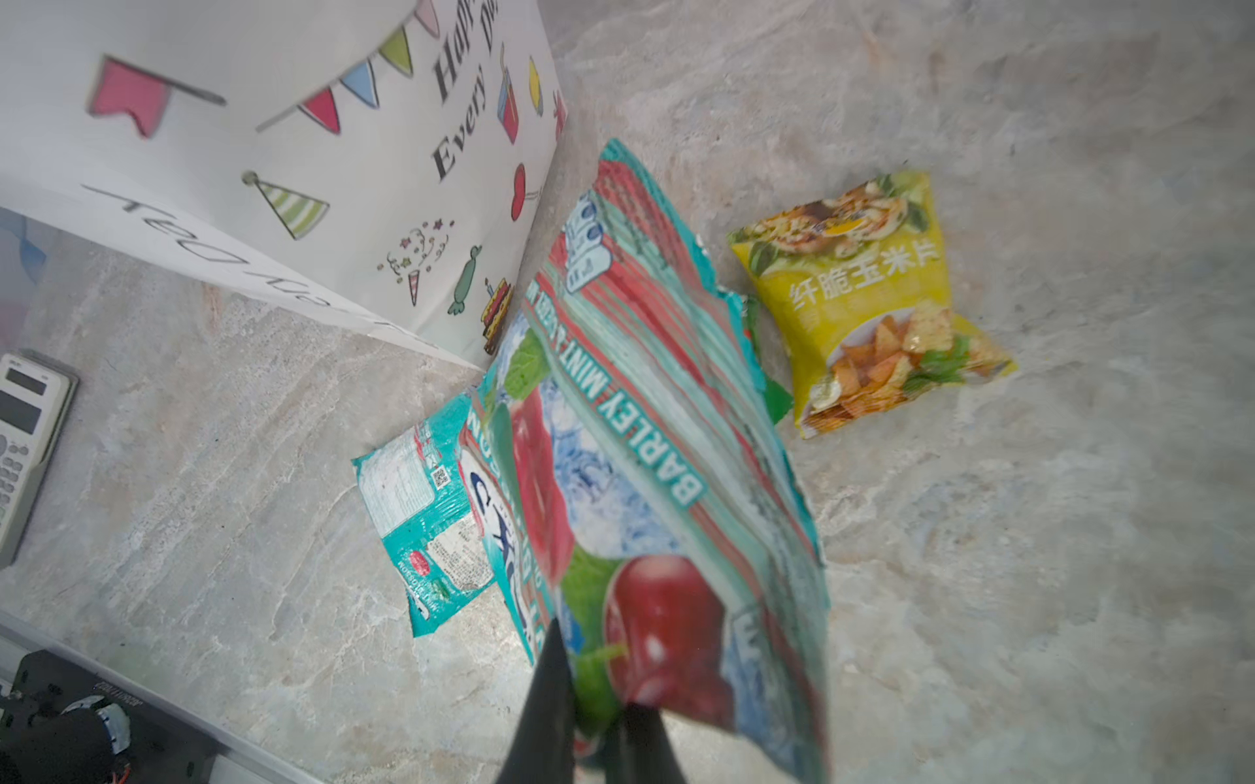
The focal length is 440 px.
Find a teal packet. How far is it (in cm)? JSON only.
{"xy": [412, 488], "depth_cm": 30.3}
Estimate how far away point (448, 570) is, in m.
0.306
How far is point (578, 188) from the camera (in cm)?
34.7
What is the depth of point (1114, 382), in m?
0.276
